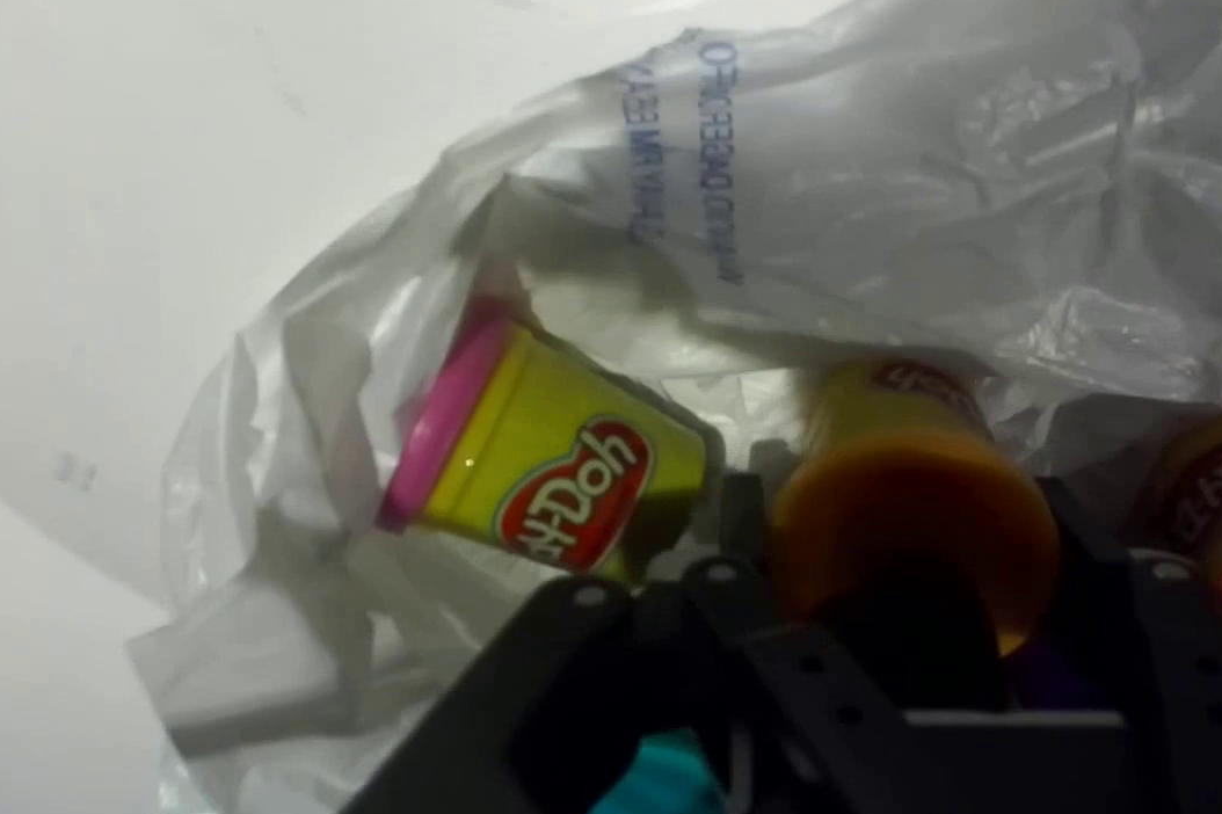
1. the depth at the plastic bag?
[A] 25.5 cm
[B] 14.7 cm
B
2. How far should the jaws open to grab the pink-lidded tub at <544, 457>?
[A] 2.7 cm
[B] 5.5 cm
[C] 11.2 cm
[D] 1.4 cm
B
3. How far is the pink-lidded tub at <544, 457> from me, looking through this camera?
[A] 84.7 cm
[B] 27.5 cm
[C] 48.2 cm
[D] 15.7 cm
D
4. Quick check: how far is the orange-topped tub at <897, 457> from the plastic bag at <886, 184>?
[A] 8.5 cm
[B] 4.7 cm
B
